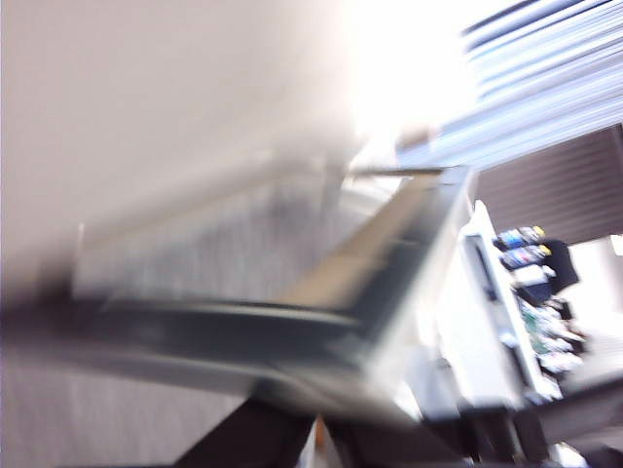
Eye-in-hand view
From the door at pixel [389, 253] to the point at [3, 314] it is 0.179 metres.
From the viewpoint of this photo, the door at pixel [389, 253] is 0.143 metres away.
Of the two, the point at [458, 221] and the point at [123, 382], the farther is the point at [123, 382].
The picture puts the point at [3, 314] at a depth of 0.202 metres.
The z-distance from the camera to the point at [4, 299] is 0.203 metres.
The point at [79, 298] sits 0.234 metres from the camera.
